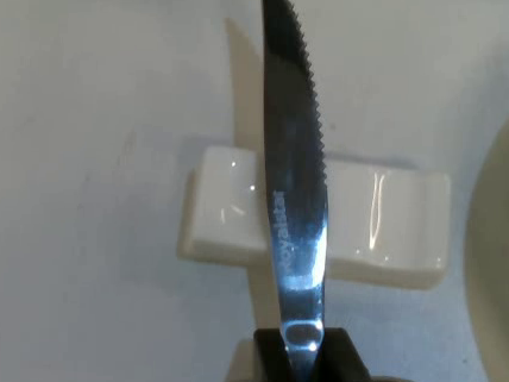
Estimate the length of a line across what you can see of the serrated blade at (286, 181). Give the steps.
Physical span ~ 1.5 cm
Edges: (265, 183), (324, 179)
Span in pixels = sqrt((324 - 265)**2 + (183 - 179)**2) = 59 px
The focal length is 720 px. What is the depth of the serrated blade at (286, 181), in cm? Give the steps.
Distance from the camera = focal length * physical span / span in pixels = 720 * 1.5 / 59 = 18.3 cm
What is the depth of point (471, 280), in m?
0.217
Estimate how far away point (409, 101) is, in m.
0.235
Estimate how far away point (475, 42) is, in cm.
24.0
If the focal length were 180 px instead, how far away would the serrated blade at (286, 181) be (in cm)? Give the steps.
Distance from the camera = focal length * physical span / span in pixels = 180 * 1.5 / 59 = 4.6 cm
